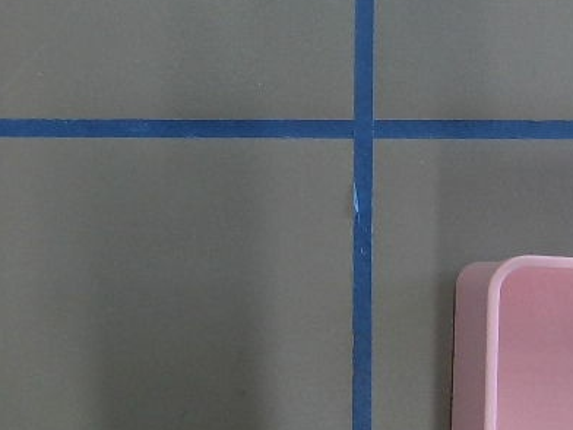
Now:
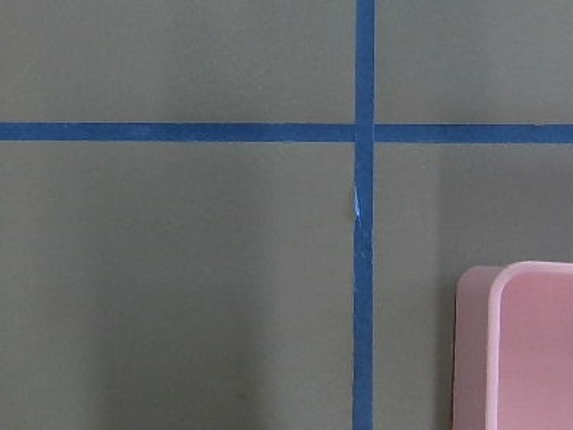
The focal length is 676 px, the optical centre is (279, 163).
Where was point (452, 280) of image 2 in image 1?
[451, 276]
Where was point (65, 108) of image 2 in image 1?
[64, 105]
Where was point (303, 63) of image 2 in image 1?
[302, 60]
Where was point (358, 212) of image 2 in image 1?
[358, 209]
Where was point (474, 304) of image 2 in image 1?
[473, 300]
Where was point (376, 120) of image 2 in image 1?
[375, 116]
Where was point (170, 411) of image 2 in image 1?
[169, 408]
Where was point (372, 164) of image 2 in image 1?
[371, 160]
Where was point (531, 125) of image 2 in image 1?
[530, 120]
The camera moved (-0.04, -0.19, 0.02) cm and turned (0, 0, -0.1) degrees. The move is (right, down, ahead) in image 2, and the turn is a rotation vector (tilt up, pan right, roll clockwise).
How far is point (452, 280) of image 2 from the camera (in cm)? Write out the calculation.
Same point in image 1: (451, 276)
Lens distortion: small
Corrected for the turn = (451, 276) rotated by (0, 0, 0.1) degrees = (451, 276)
Parallax in y = 276 - 280 = -4 px, too small to triangulate
Depth ~ 35.4 cm
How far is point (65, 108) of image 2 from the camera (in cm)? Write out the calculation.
Same point in image 1: (64, 105)
Lens distortion: small
Corrected for the turn = (64, 105) rotated by (0, 0, 0.1) degrees = (64, 105)
Parallax in y = 105 - 108 = -3 px, too small to triangulate
Depth ~ 37.1 cm
